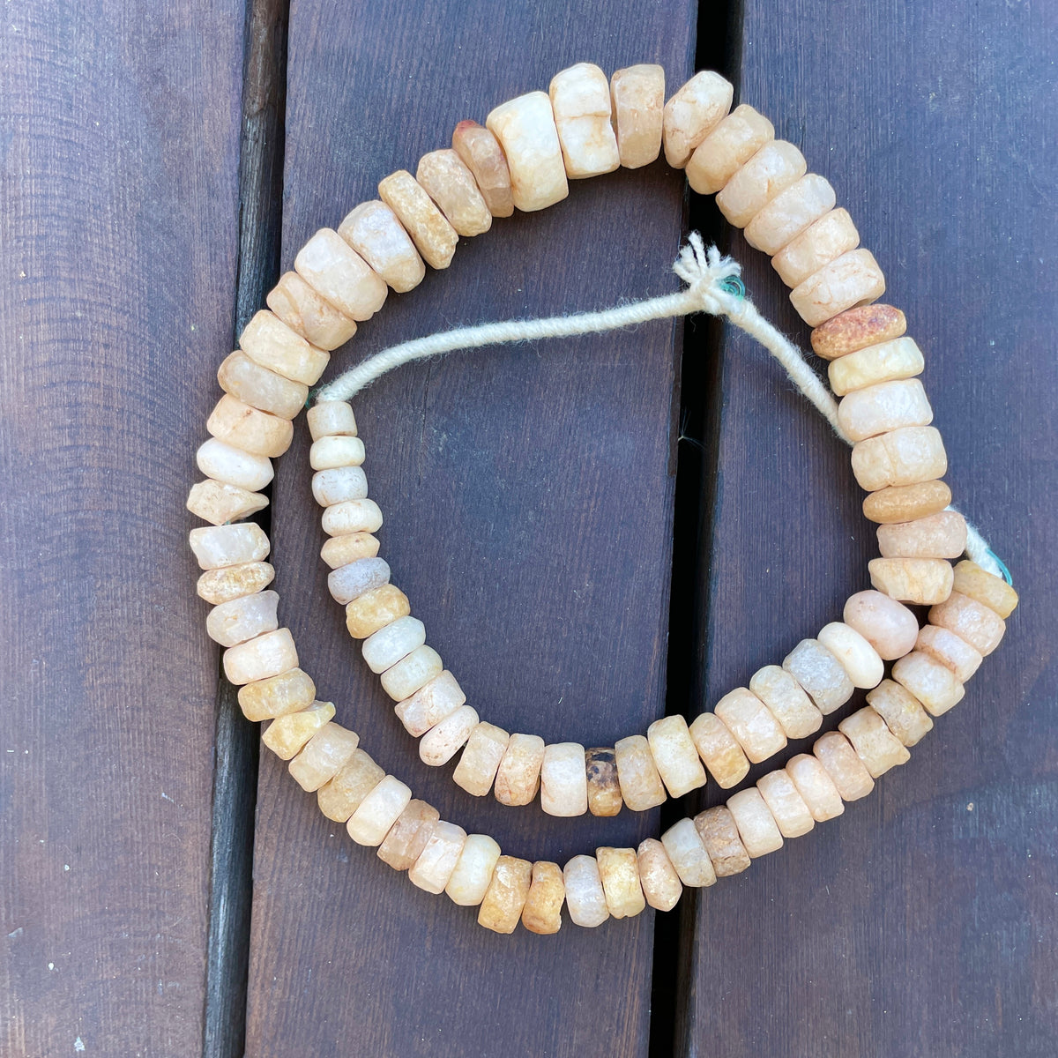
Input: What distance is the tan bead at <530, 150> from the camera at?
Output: about 20.4 cm
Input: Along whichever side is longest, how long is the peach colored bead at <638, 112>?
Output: about 2.0 cm
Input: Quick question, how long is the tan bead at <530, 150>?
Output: about 2.2 cm
